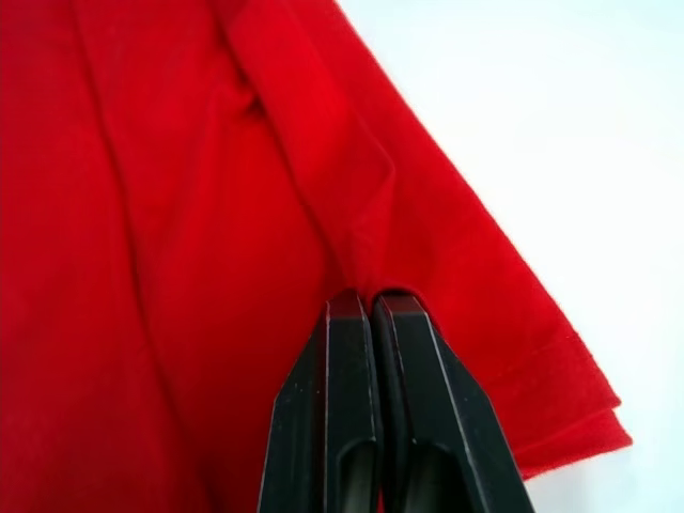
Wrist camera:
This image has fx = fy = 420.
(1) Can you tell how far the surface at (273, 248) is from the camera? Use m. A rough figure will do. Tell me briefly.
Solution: Somewhere near 0.11 meters.
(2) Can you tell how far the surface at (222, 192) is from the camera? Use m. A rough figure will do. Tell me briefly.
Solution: Somewhere near 0.12 meters.
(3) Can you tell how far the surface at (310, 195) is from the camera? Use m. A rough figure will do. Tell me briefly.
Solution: Somewhere near 0.12 meters.
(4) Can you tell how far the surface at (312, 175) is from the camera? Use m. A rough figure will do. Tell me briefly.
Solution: Somewhere near 0.12 meters.
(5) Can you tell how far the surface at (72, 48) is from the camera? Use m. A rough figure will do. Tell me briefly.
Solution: Somewhere near 0.16 meters.
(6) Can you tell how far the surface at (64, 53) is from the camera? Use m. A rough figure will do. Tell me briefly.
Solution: Somewhere near 0.16 meters.
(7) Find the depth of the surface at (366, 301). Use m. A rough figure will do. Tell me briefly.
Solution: I'd estimate 0.09 meters.
